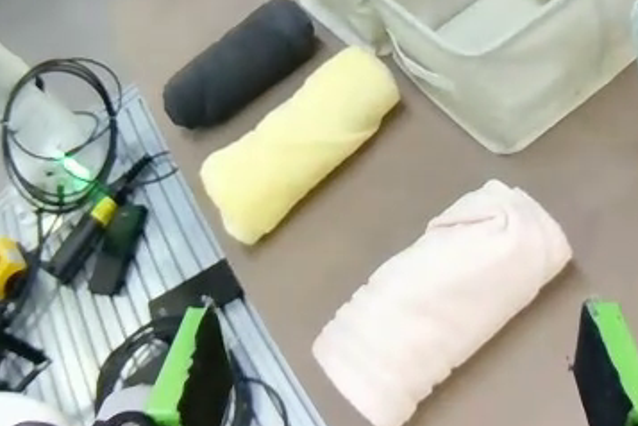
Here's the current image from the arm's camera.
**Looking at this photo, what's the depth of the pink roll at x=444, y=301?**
0.472 m

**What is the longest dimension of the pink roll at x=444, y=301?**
0.214 m

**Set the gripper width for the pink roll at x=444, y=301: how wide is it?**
0.099 m

